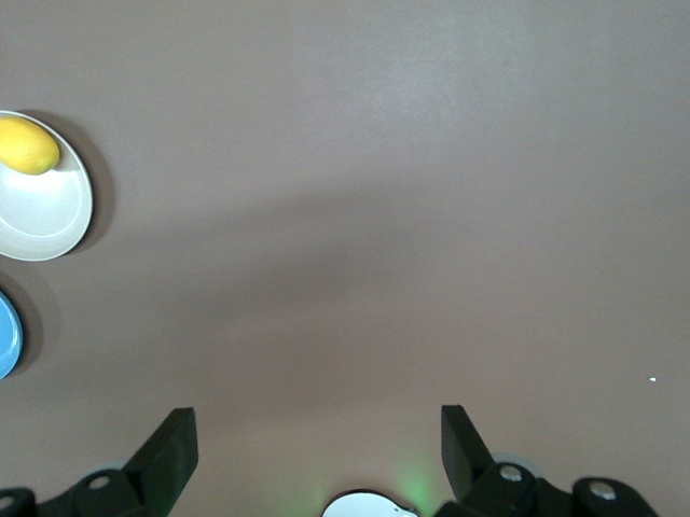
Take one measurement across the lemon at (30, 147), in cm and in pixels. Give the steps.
True size ≈ 6.5 cm
Edge pixels: (30, 121), (30, 175)
Size in the image = 175 − 121 = 54 px
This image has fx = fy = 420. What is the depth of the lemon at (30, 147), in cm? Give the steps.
Depth = focal length × true size / size in the image = 420 × 6.5 / 54 = 50.6 cm
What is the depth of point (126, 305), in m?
0.615
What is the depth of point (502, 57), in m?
0.498
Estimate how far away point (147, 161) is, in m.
0.555
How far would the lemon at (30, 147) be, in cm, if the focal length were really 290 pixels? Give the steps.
Depth = focal length × true size / size in the image = 290 × 6.5 / 54 = 34.9 cm
